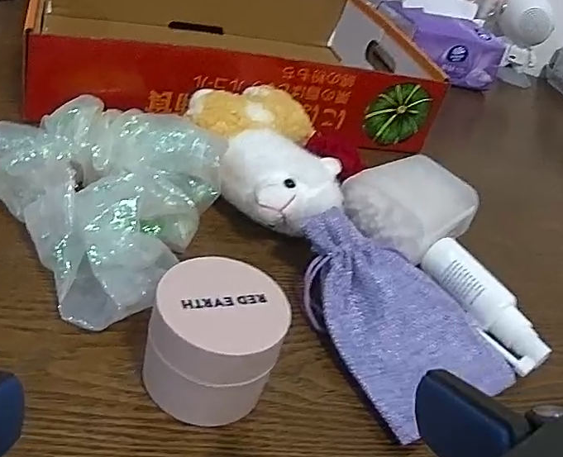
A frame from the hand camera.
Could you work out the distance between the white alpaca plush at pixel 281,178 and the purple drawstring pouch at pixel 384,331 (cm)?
10.3 centimetres

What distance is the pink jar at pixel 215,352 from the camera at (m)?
0.228 metres

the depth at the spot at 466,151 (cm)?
56.9 centimetres

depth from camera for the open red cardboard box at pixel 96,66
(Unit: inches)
15.6 inches

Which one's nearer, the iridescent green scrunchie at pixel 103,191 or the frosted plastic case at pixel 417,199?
the iridescent green scrunchie

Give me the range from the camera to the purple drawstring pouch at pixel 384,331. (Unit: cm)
32.1 centimetres

